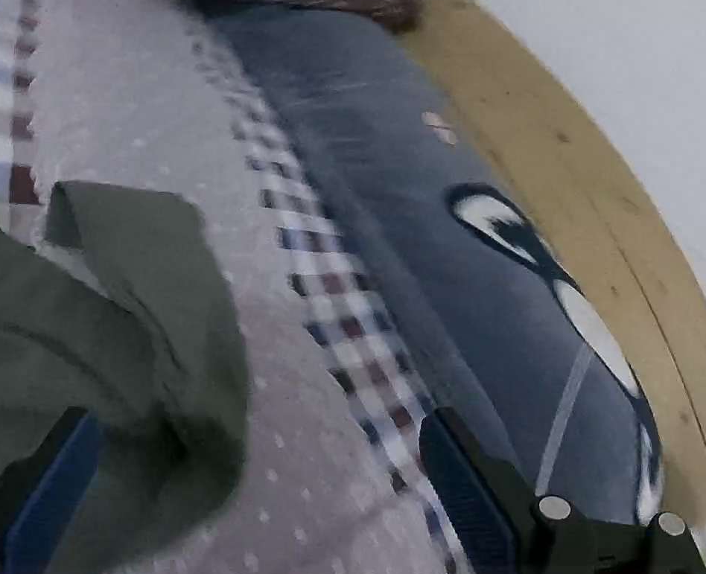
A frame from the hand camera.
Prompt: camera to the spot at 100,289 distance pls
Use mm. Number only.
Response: 212

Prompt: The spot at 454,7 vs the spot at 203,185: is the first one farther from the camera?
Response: Yes

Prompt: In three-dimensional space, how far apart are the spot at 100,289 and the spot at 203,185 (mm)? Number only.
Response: 172

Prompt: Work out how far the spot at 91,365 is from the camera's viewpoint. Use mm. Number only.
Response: 181

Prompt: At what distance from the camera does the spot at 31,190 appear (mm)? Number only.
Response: 200

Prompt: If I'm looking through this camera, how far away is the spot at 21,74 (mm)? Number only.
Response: 228

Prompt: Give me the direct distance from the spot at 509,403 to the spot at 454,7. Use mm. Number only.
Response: 784

